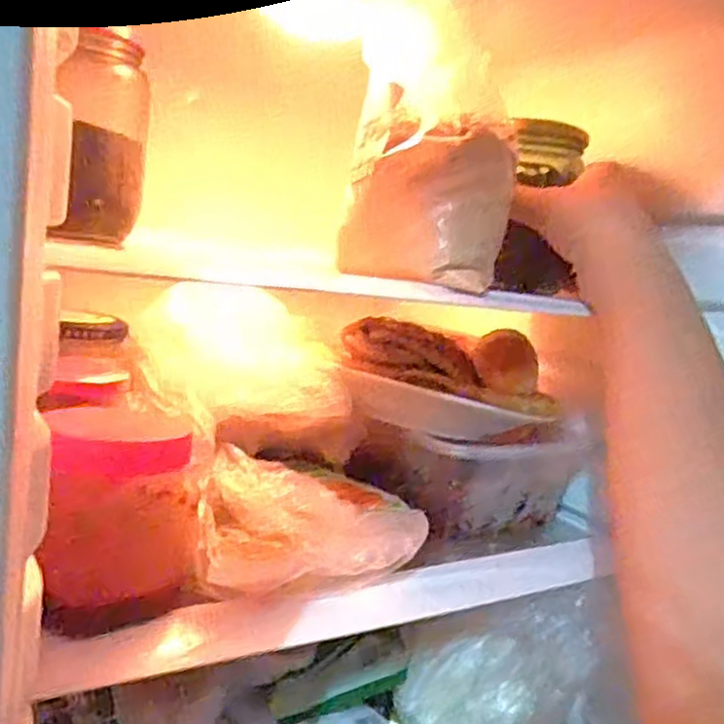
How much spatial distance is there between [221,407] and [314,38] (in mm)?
376

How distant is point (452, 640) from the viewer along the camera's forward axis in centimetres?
46.0

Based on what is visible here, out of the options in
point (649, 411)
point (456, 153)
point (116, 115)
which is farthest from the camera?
point (116, 115)

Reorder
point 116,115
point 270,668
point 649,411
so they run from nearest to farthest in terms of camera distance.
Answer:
point 649,411
point 270,668
point 116,115

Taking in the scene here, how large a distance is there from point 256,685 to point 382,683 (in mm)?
91

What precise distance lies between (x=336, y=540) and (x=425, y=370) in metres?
0.127

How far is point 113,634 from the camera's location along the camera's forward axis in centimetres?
31.1

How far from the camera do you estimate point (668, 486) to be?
0.315 meters

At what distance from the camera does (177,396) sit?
400 mm

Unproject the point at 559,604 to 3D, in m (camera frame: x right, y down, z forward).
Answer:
(0.123, 0.152, 0.450)

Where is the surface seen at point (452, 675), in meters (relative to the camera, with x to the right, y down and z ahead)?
(0.057, 0.199, 0.456)

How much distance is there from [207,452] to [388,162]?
187 mm

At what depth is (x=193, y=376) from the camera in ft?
1.350

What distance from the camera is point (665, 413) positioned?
1.097ft

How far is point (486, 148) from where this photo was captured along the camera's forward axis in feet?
1.242

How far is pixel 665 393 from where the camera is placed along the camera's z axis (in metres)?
0.338

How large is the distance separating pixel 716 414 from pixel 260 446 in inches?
9.95

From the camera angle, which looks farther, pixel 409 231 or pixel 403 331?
pixel 403 331

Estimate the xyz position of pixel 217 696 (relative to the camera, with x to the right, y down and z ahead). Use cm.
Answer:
(-8.2, 18.9, 40.6)

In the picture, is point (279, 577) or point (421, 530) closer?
point (279, 577)

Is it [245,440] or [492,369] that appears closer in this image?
[245,440]

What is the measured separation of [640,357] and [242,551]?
0.702 ft

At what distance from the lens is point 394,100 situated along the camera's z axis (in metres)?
0.416
